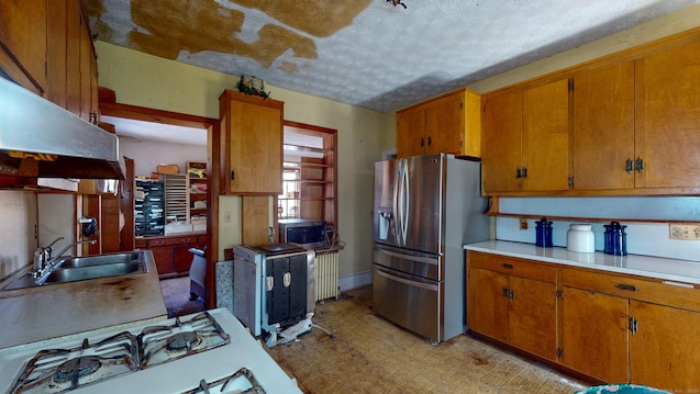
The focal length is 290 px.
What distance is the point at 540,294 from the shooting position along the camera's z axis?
220cm

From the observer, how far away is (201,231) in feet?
17.4

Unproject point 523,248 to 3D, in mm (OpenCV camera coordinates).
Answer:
(1514, 450, 2495)

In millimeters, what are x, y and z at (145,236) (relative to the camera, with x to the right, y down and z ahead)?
(-3424, 664, 4795)

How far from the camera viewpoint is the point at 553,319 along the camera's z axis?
2129 millimetres

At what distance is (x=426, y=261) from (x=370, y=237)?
1.73 m

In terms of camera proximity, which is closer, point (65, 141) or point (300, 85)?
point (65, 141)

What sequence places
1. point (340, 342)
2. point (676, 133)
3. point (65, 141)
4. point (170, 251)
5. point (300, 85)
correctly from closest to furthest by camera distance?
point (65, 141) → point (676, 133) → point (340, 342) → point (300, 85) → point (170, 251)

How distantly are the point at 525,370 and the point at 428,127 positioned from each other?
7.42 ft

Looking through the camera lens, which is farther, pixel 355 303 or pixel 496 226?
pixel 355 303

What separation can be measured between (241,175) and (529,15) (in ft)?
8.74

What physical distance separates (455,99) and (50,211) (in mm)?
3468

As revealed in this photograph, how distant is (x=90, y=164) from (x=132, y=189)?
4117 mm

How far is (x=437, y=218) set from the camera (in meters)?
2.55

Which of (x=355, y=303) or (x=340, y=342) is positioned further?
(x=355, y=303)

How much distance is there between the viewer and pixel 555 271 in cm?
211

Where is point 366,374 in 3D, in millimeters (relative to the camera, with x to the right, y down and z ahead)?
(126, 1342, 2156)

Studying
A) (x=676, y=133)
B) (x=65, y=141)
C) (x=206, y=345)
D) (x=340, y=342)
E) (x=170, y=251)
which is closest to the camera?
(x=65, y=141)

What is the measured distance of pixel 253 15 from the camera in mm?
2031

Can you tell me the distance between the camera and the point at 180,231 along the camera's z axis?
513 centimetres

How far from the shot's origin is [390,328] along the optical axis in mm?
2885

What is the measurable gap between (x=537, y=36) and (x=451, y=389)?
2759 mm

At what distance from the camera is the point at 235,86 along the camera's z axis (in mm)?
3048
